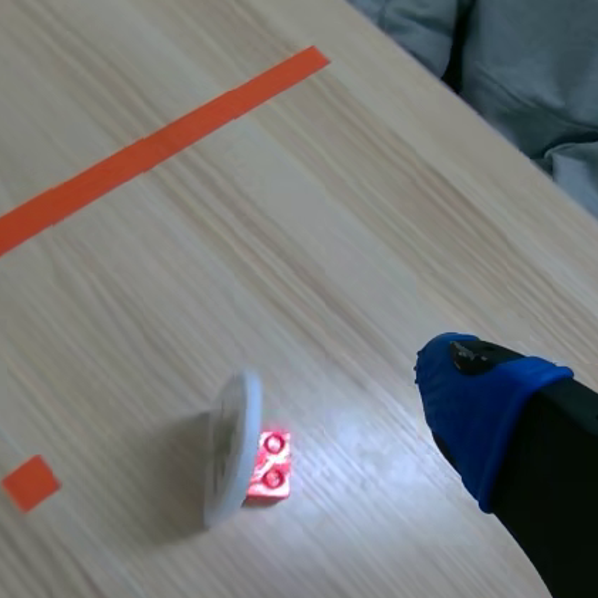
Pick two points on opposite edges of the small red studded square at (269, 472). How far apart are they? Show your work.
True size ≈ 3.2 cm
Edge pixels: (269, 431), (269, 499)
Size in the image = 499 - 431 = 68 px
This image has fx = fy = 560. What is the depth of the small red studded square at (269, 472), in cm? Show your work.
Depth = focal length × true size / size in the image = 560 × 3.2 / 68 = 26.4 cm
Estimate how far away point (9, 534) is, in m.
0.245
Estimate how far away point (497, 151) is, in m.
0.414
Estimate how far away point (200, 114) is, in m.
0.365
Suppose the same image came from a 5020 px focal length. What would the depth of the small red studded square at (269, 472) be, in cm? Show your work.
Depth = focal length × true size / size in the image = 5020 × 3.2 / 68 = 236.2 cm
